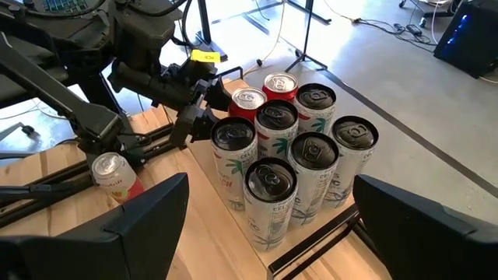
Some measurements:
To center on the red can @ x=281, y=82, the arm must translate right.
The approach depth from the fingertips to the red can @ x=281, y=82 is about 12.7 inches.
The silver can @ x=355, y=133 lies to the gripper's right.
